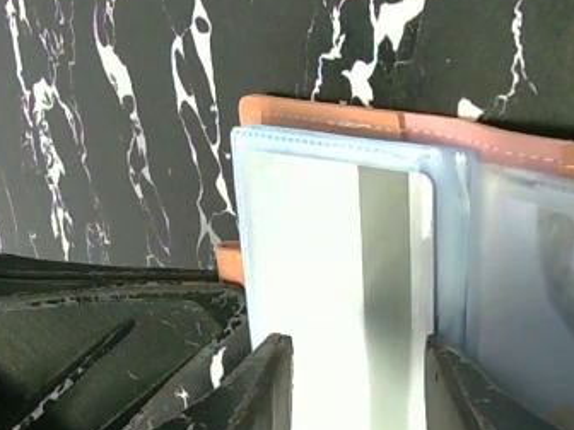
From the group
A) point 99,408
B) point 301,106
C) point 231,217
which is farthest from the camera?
point 231,217

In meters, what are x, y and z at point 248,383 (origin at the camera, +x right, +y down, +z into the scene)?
(-0.006, 0.028, 0.111)

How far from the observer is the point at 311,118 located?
0.551ft

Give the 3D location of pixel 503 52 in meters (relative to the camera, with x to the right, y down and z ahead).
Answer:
(0.040, -0.030, 0.122)

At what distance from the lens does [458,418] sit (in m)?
0.092

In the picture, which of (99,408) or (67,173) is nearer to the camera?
(99,408)

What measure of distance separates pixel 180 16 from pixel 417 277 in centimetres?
11.4

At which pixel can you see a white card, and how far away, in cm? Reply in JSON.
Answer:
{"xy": [328, 261], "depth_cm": 16.2}

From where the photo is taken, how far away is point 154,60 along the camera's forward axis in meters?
0.228

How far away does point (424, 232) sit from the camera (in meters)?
0.139

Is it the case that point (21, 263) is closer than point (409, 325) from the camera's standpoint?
No

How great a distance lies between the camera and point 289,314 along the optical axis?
17.7cm

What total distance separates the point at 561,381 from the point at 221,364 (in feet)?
0.461

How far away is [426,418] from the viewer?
14.4 cm

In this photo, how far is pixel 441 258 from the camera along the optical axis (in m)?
0.138

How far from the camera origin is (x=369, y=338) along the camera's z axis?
0.159m

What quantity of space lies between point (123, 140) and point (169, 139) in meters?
0.037

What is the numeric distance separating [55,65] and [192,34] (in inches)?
4.51
